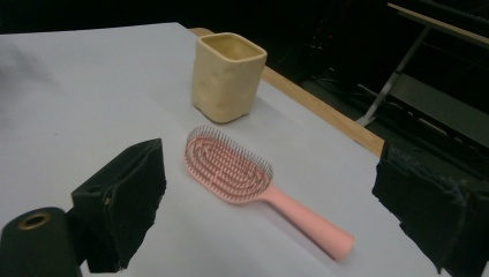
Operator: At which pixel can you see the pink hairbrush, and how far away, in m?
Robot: 248,182, 0.305 metres
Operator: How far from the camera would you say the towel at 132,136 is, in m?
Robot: not in this picture
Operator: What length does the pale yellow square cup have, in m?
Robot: 0.138
